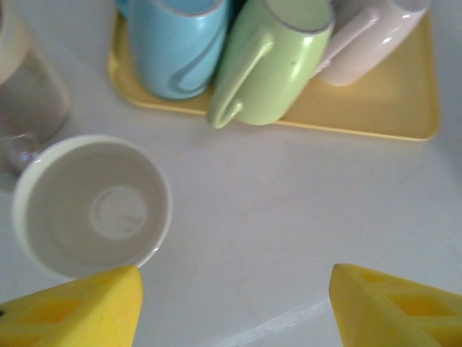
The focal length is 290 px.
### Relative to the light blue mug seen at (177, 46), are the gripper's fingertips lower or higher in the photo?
The gripper's fingertips are lower in the photo.

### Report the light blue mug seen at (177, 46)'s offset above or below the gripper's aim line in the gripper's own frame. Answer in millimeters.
Move 66 millimeters up.

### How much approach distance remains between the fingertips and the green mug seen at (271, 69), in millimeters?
156 millimeters from the fingertips.

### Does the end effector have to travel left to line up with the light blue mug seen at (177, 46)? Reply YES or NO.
YES

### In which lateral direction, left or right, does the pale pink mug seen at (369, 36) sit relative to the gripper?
I'd say right.

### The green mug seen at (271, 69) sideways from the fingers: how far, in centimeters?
Close to 2.7 centimeters right.

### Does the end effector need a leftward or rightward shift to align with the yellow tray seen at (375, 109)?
Looks like right.

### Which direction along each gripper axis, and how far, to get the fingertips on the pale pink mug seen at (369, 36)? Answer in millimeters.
The gripper should go 121 millimeters right, 73 millimeters up and 214 millimeters forward.

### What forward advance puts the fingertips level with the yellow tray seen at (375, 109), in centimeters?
It's 26.7 centimeters.

